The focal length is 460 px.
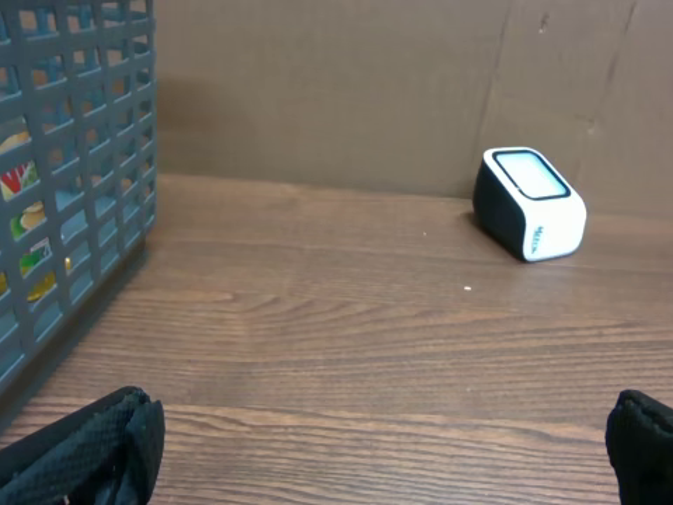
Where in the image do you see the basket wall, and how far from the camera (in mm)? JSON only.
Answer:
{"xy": [20, 211], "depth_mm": 241}

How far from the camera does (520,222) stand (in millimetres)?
469

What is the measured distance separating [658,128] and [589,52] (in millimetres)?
144

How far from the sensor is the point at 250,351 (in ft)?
1.133

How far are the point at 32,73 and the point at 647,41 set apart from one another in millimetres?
611

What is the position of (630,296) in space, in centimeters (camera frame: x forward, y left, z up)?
(43.9, -29.9, -4.5)

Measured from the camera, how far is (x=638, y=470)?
3.13 inches

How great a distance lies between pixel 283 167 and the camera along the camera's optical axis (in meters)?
0.629

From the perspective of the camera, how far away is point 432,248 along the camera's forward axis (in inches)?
19.51

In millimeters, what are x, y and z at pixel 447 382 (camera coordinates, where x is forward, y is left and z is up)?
(328, -82, -95)

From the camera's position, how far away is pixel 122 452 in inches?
3.40

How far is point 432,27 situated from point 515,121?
0.518ft

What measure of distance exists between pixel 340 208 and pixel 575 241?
27.8 cm

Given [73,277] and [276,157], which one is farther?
[276,157]

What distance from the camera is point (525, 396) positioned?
32.0 centimetres

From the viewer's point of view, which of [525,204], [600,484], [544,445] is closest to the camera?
[600,484]

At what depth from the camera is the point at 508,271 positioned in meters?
0.467

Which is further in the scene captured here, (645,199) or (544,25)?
(645,199)
